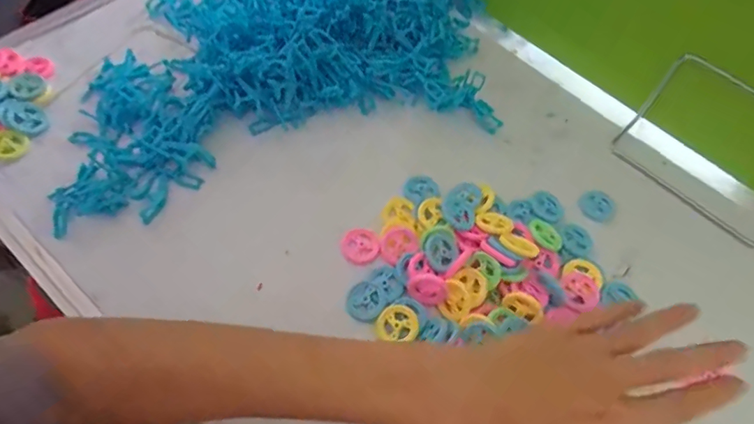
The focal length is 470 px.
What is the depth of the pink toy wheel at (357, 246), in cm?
37.7
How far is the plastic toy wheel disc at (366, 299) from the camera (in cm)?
34.8
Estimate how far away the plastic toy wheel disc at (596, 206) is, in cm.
40.9
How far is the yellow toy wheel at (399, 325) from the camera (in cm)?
34.0
